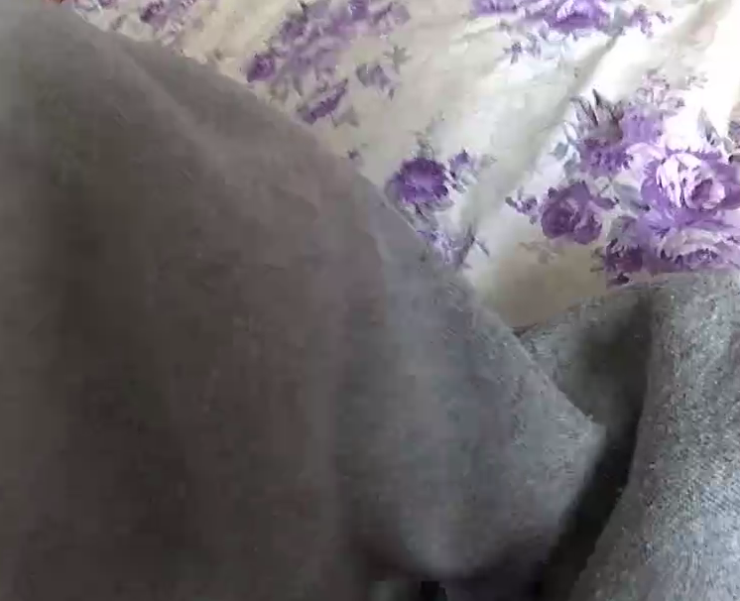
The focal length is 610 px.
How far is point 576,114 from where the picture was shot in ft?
0.53

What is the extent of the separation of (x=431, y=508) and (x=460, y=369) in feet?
0.09

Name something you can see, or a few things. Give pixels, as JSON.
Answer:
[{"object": "pants", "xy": [33, 289]}]

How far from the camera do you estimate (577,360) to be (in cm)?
11.1

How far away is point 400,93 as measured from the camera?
7.34 inches

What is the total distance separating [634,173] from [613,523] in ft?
0.32

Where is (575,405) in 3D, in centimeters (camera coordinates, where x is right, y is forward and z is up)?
(3.8, 10.8, -1.9)

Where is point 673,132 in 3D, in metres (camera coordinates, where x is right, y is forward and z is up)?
(0.079, 0.149, 0.050)

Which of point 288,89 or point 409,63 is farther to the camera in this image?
point 288,89

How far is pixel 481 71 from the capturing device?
0.581ft

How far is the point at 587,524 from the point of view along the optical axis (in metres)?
0.10

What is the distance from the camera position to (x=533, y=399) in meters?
0.11

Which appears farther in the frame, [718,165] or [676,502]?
[718,165]

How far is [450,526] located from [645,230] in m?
0.09

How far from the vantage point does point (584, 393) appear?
0.11 meters

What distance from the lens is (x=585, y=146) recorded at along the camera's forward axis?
0.516 ft

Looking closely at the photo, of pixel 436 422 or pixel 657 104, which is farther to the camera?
pixel 657 104

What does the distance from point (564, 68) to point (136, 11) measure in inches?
11.79
